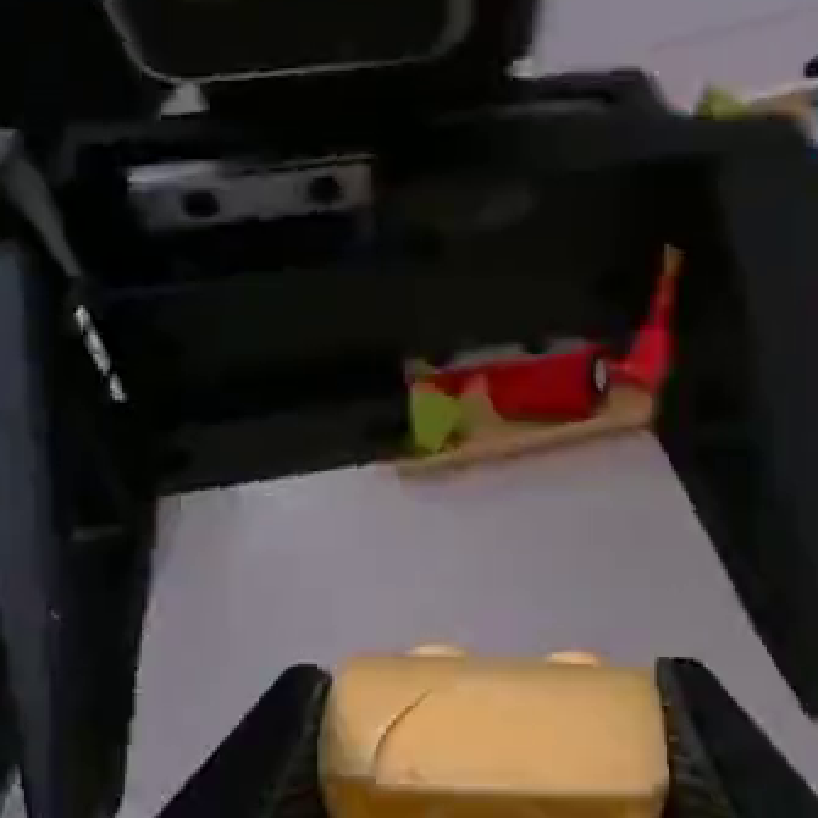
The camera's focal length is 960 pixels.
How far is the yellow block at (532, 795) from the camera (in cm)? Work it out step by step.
Physical size ~ 2.9 cm
Endpoints: (324, 788), (666, 801)
Size in pixels = sqrt((666 - 324)**2 + (801 - 788)**2) = 342 px
Depth = focal length * physical size / size in pixels = 960 * 2.9 / 342 = 8.1 cm
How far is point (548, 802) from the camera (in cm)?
8.1
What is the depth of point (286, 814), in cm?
7.2
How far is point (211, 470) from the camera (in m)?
0.178
